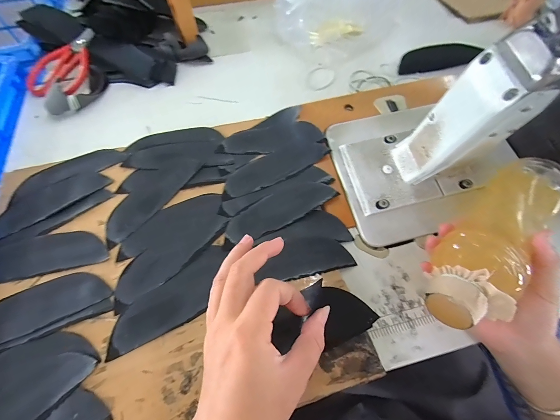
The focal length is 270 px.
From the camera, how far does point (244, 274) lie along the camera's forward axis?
19.5 cm

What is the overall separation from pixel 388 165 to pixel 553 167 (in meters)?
0.160

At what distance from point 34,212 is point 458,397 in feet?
1.945

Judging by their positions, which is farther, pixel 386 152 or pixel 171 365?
pixel 386 152

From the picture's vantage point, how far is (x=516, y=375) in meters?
0.249

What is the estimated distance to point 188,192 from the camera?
0.352 meters

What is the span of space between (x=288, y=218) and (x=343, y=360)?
0.158 meters

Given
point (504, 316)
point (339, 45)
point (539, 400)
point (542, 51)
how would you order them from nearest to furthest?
point (542, 51) < point (504, 316) < point (539, 400) < point (339, 45)

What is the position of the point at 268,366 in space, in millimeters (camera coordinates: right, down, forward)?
(-7, 95, 163)

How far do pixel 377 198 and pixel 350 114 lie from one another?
5.43 inches

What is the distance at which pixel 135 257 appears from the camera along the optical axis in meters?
0.311

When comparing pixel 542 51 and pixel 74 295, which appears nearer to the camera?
pixel 542 51

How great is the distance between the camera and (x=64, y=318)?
281 mm

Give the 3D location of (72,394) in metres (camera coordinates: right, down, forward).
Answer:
(-0.191, 0.170, 0.249)

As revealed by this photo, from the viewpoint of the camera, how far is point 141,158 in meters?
0.377

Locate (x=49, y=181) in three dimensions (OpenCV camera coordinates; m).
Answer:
(-0.309, -0.038, 0.363)

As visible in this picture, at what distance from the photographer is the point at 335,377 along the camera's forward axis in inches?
10.02

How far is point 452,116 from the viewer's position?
257 millimetres

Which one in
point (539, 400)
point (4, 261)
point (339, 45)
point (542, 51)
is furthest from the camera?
point (339, 45)

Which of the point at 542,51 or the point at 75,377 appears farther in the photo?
the point at 75,377

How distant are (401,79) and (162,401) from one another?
541mm

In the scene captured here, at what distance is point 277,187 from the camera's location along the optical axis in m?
0.349

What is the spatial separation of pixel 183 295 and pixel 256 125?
0.814 feet
